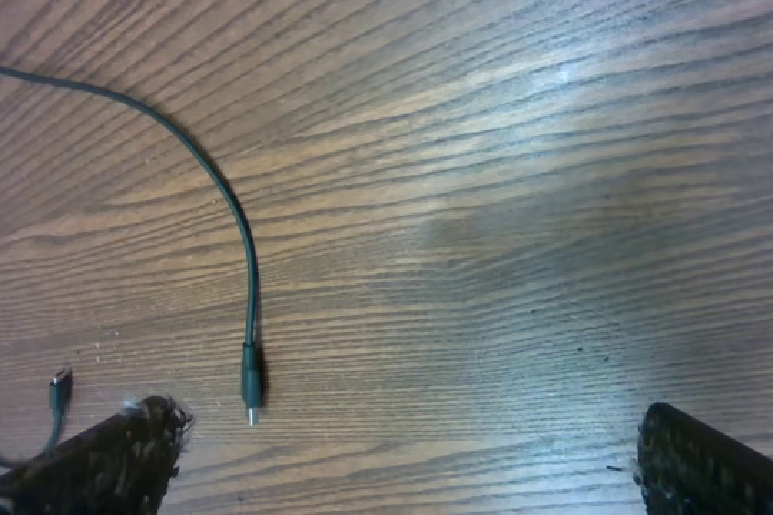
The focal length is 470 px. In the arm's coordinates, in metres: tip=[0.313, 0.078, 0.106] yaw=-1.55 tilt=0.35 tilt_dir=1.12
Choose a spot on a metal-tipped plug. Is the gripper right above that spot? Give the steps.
Metal-tipped plug: at (251, 351)
Where the gripper would land: (499, 267)
Offset right in the picture ~ -0.132 m
Offset up in the picture ~ -0.060 m
Picture right, in the arm's axes = (cos(yaw), sin(yaw)) = (cos(-1.55), sin(-1.55)) = (0.021, -1.000)
Picture up, in the arm's axes = (-sin(yaw), cos(yaw)) = (1.000, 0.021)
Move = offset right * picture right + offset up * picture up = -0.132 * (0.021, -1.000) + (-0.060) * (1.000, 0.021) = (-0.063, 0.131) m
Goal = tip + move = (0.313, 0.078) + (-0.063, 0.131) = (0.250, 0.209) m
Distance to move = sqrt((-0.063)**2 + 0.131**2) = 0.145 m
Lined up (within 0.02 m)? 0.145 >= 0.02, so no
